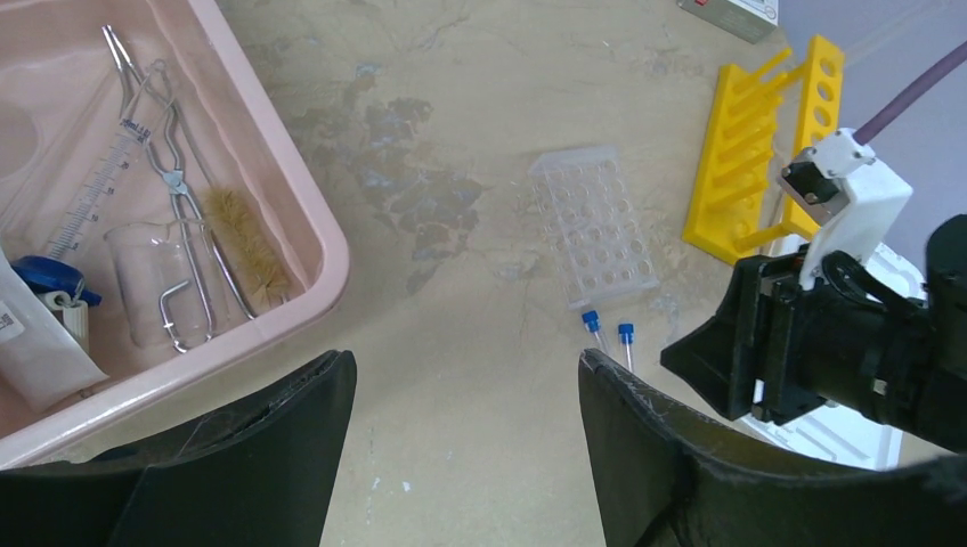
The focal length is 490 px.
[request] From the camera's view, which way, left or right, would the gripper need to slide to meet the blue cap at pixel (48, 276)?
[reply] left
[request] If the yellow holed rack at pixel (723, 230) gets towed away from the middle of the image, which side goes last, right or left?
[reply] left
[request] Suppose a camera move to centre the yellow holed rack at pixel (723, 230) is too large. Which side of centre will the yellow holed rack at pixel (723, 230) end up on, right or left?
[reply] left
